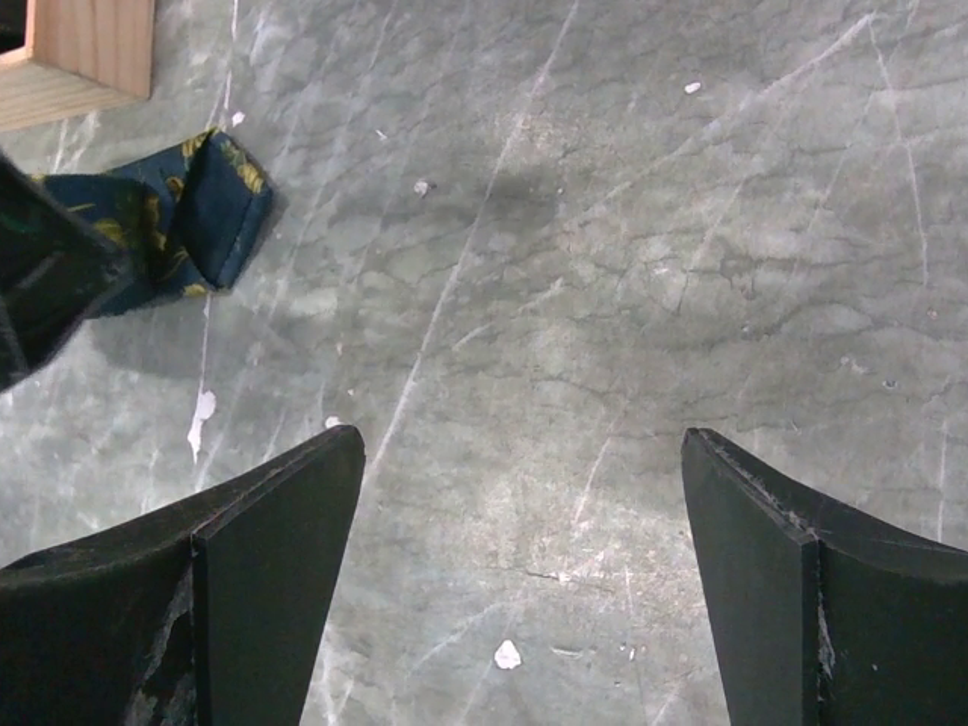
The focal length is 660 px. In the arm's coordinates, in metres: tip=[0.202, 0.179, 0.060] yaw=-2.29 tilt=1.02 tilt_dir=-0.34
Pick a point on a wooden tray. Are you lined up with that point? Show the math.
Wooden tray: at (77, 71)
Where the gripper would land if lowered vertically: (616, 430)
Error right in the picture ≈ -0.240 m
Error up in the picture ≈ 0.151 m
Picture right, in the arm's axes = (cos(yaw), sin(yaw)) = (cos(-2.29), sin(-2.29)) = (-0.659, -0.752)
Picture up, in the arm's axes = (-sin(yaw), cos(yaw)) = (0.752, -0.659)
Move = error right × picture right + error up × picture up = -0.240 × (-0.659, -0.752) + 0.151 × (0.752, -0.659) = (0.272, 0.081) m
New position = tip + move = (0.202, 0.179) + (0.272, 0.081) = (0.474, 0.260) m
Length of the move = √(0.272² + 0.081²) = 0.284 m
Lined up (within 0.02 m)? 0.284 ≥ 0.02, so no
